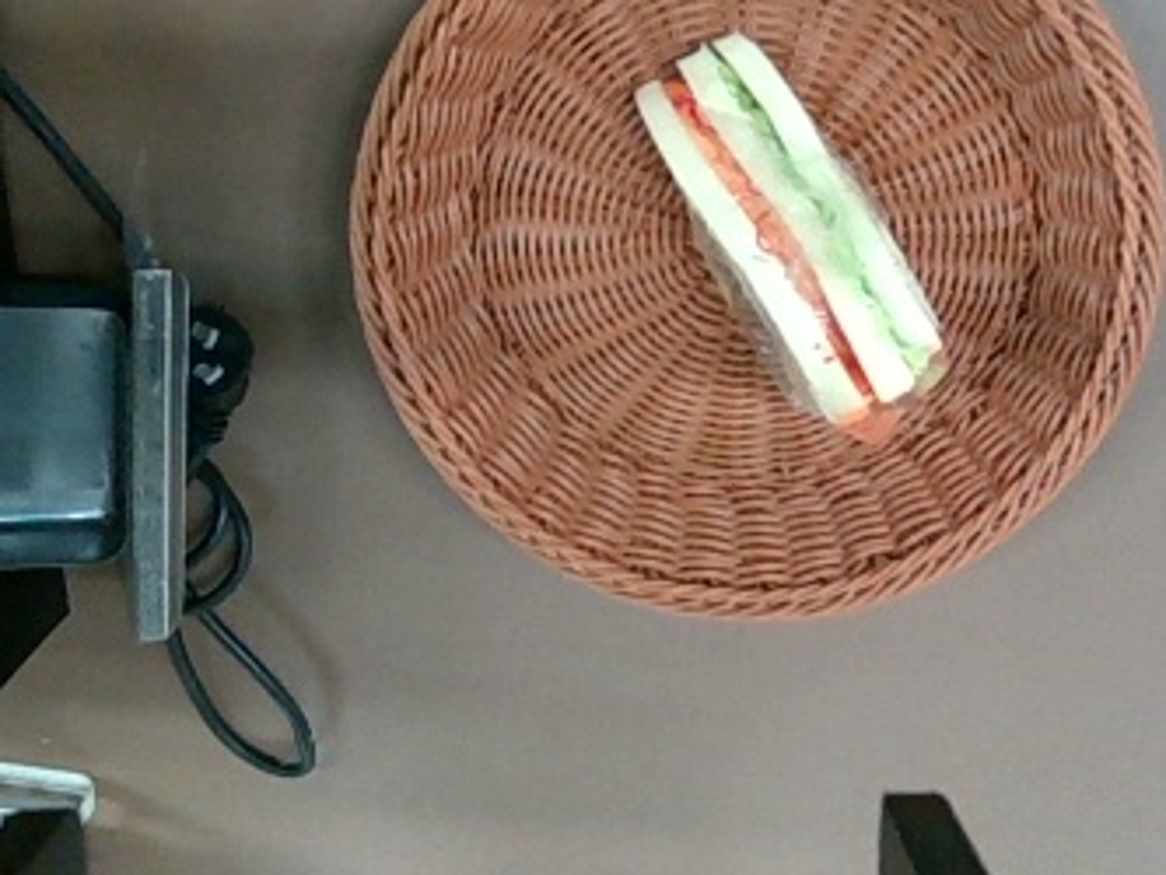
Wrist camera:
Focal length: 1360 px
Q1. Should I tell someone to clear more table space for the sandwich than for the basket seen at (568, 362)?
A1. no

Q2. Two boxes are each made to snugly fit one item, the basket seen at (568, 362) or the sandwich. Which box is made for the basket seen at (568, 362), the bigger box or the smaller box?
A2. the bigger box

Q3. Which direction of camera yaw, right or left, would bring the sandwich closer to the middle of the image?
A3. right

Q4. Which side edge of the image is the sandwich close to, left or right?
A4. right

